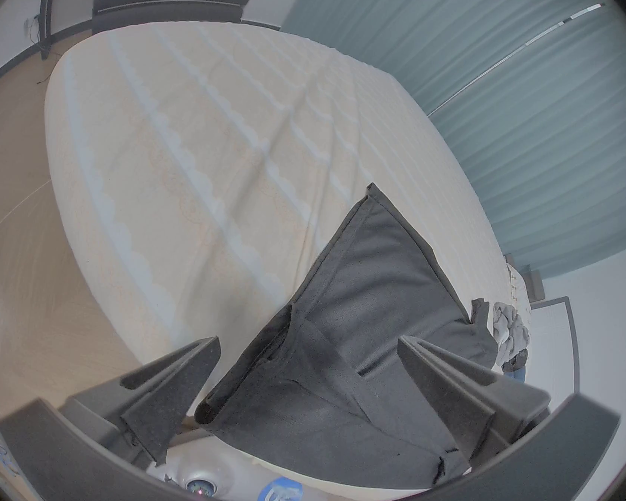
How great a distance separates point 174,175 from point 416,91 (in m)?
1.662

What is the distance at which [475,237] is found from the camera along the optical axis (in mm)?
586

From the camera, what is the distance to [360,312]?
19.0cm

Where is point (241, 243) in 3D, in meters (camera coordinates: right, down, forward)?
(-0.058, -0.006, 0.150)

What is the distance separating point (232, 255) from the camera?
0.144 meters

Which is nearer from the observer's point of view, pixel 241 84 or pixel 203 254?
pixel 203 254

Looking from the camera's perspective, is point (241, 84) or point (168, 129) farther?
point (241, 84)

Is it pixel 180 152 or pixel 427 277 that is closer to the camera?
pixel 180 152

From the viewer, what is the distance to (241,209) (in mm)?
157

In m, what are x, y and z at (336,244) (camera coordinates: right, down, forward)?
(0.025, -0.006, 0.202)

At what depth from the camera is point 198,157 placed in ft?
0.481

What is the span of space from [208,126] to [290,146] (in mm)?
93

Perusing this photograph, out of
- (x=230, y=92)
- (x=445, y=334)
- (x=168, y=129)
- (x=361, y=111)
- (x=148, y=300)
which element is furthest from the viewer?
(x=361, y=111)

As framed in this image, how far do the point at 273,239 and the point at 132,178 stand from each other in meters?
0.131

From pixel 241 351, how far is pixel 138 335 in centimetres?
7.6

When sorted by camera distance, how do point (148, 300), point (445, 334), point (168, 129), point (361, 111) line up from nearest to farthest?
point (148, 300)
point (168, 129)
point (445, 334)
point (361, 111)

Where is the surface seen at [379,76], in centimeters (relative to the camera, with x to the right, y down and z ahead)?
(30.3, -77.4, 65.2)

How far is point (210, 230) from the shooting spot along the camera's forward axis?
13.9 cm

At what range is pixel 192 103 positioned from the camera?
0.154 meters

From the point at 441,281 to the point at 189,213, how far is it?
1.244 ft

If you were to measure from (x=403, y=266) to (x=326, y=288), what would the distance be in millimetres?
132

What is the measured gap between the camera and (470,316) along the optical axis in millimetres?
376

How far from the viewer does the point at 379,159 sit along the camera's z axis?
1.040 feet
